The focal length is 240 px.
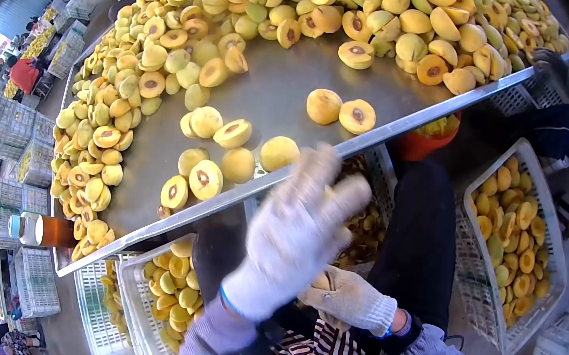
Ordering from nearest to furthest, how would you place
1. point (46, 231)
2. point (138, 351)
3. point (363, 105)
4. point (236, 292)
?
1. point (236, 292)
2. point (363, 105)
3. point (46, 231)
4. point (138, 351)

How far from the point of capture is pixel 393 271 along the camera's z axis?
33.2 cm

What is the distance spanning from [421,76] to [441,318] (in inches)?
16.92

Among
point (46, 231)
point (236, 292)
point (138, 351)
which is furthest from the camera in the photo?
point (138, 351)

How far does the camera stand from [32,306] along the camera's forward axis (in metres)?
0.750

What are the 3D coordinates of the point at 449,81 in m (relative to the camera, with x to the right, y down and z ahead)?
(0.321, -0.185, 0.352)

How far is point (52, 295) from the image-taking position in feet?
3.168

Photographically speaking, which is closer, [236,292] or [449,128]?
[236,292]

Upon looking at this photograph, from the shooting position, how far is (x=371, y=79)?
0.449 meters

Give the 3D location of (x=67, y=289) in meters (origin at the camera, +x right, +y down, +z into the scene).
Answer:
(-1.447, 0.752, 0.998)

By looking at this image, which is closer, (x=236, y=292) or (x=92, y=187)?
(x=236, y=292)

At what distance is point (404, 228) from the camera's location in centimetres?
33.5

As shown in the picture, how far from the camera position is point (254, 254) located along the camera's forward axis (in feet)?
0.765

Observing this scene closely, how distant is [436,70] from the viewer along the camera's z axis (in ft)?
1.212

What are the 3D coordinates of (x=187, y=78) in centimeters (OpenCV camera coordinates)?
(-22.0, -23.9, 50.4)

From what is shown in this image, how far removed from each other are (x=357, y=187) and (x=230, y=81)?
1.357 ft

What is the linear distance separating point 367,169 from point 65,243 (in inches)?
39.22

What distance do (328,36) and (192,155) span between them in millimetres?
409

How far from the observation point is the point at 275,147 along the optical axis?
0.401 metres

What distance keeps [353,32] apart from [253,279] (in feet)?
1.673

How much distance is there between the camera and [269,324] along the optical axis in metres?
0.265

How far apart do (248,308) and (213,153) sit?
0.365 meters
